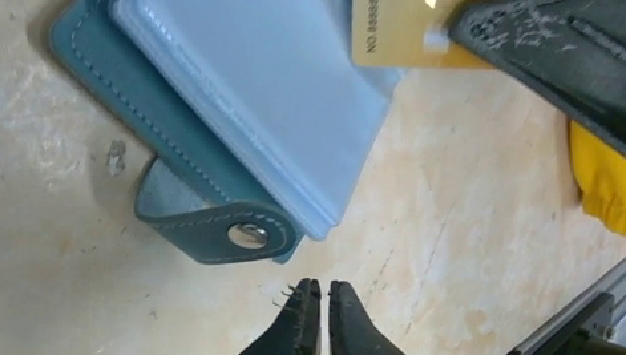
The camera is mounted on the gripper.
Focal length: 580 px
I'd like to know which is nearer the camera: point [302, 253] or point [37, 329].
point [37, 329]
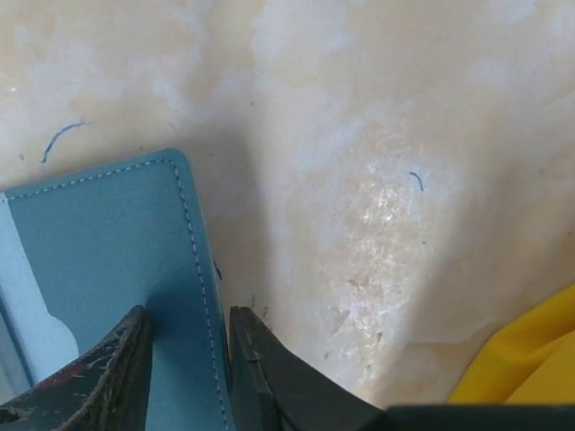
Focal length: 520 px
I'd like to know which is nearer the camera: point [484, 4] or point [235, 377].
point [235, 377]
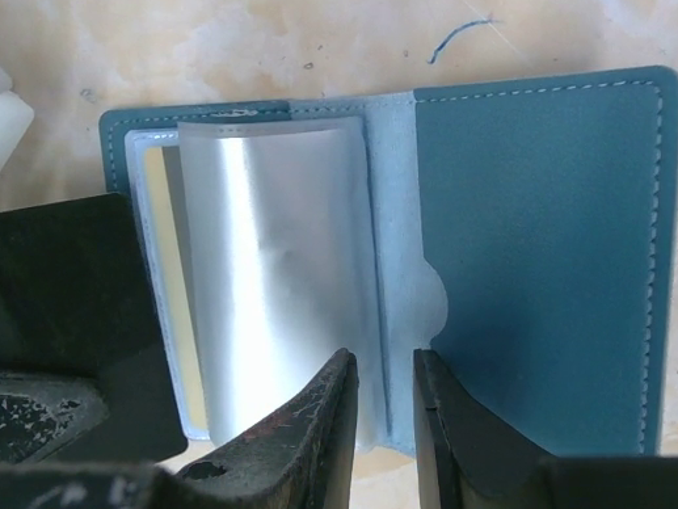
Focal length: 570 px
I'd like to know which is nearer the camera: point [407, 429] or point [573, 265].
point [573, 265]
